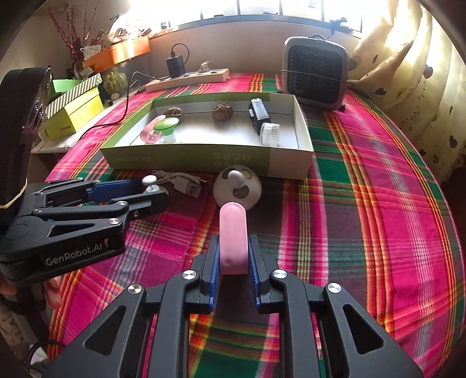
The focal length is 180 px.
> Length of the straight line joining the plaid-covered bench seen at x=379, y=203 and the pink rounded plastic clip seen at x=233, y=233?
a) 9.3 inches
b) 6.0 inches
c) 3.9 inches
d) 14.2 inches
b) 6.0 inches
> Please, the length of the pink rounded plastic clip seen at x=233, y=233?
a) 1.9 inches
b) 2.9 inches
a) 1.9 inches
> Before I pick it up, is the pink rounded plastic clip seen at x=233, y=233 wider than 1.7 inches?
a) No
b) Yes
a) No
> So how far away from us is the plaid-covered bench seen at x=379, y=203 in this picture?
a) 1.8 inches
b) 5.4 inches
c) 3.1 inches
b) 5.4 inches
